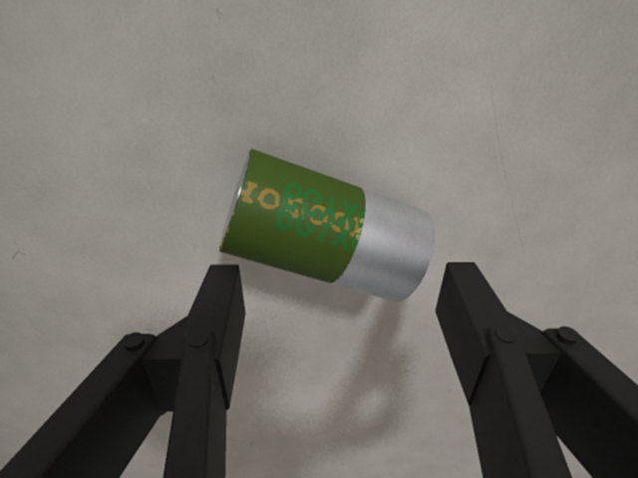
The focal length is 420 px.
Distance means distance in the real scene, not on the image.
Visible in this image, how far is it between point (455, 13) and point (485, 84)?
0.91 inches

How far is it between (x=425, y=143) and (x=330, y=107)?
3.4cm

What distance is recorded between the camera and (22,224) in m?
0.151

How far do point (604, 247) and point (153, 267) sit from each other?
17.9cm

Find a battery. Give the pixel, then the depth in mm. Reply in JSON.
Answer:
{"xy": [327, 229], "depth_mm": 118}

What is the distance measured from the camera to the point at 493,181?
145 millimetres

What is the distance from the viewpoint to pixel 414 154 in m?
0.138

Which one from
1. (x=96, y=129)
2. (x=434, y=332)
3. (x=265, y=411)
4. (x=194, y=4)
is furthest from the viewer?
(x=265, y=411)

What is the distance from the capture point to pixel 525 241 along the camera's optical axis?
162 mm

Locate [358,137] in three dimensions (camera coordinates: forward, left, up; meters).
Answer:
(0.134, -0.013, 0.033)

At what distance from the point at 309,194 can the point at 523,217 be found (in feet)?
0.287

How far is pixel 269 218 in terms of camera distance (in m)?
0.114

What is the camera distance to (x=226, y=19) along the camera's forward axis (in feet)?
0.366

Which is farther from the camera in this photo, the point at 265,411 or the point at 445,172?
the point at 265,411

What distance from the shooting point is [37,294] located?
0.172 meters

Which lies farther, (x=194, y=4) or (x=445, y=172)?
(x=445, y=172)

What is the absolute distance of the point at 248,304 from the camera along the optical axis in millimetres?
179

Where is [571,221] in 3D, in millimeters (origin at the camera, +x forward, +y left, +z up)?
(157, -95, 7)
